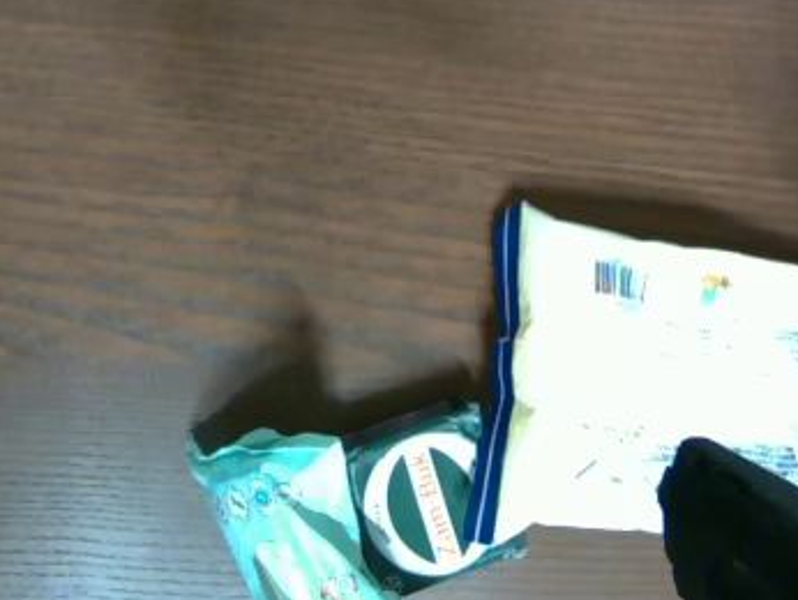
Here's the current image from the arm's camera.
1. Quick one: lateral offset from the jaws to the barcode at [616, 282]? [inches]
Right by 4.7 inches
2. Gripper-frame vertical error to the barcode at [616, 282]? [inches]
Down by 2.8 inches
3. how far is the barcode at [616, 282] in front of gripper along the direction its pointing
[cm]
About 16.6 centimeters
